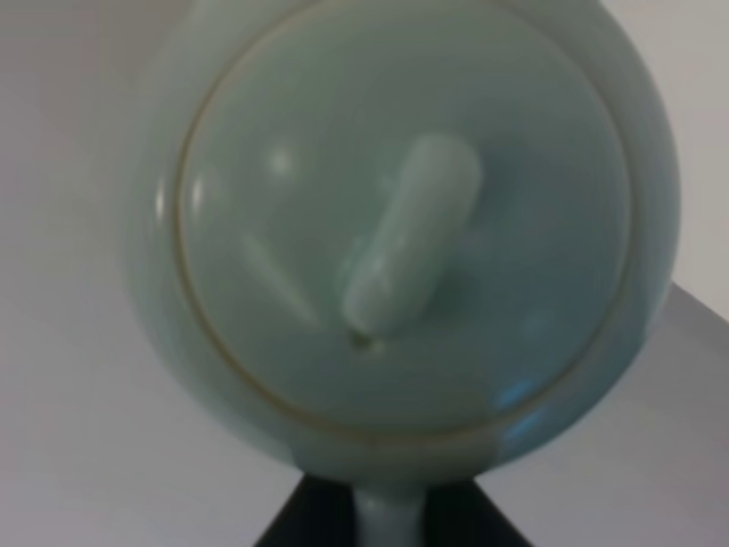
measured depth of pixel [64, 375]: 304 millimeters
measured depth of pixel [704, 186]: 271 millimeters
measured depth of pixel [550, 528]: 368 millimeters
measured depth of pixel [704, 160]: 255 millimeters
measured depth of pixel [113, 384]: 307 millimeters
measured depth of pixel [120, 418]: 313 millimeters
